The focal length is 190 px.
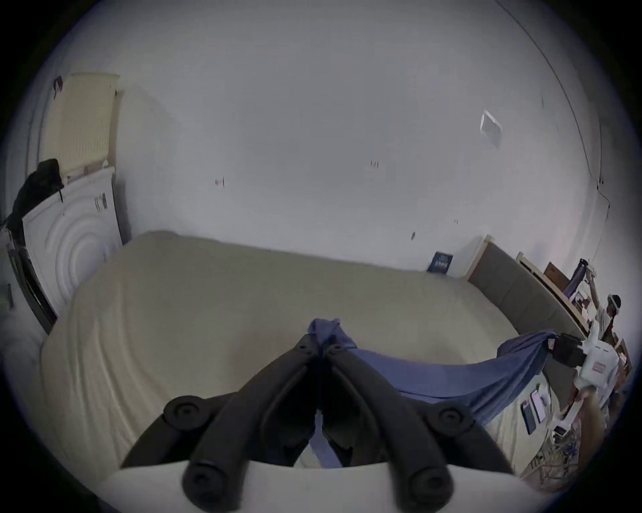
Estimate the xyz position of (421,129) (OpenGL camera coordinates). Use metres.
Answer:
(0.447, 0.576, -0.648)

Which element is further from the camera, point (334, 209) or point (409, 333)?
point (334, 209)

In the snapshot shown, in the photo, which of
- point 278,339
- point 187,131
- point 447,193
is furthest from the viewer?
point 447,193

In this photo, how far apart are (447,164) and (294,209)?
80.0 centimetres

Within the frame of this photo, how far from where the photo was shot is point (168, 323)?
1.253ft

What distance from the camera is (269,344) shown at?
437 millimetres

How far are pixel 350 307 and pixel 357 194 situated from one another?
482mm

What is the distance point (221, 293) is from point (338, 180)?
0.622 m

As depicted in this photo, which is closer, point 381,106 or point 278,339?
point 278,339

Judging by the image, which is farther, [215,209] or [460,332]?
[215,209]

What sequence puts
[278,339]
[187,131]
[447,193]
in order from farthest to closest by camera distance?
[447,193], [187,131], [278,339]

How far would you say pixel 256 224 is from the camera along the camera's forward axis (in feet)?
2.673

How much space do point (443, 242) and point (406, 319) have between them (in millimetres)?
634

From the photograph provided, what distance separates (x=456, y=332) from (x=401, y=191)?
2.183ft

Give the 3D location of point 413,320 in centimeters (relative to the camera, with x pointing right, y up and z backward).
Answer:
(34.4, -23.5, -63.0)

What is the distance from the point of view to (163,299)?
436 millimetres

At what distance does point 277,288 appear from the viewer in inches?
24.89

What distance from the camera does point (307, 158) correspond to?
695mm

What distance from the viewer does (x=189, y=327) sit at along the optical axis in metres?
0.399

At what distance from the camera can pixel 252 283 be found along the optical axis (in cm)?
62.0

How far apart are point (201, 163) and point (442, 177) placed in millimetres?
1131

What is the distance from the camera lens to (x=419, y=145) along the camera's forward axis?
69.0 centimetres

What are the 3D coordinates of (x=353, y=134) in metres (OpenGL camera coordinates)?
(0.131, 0.498, -0.655)
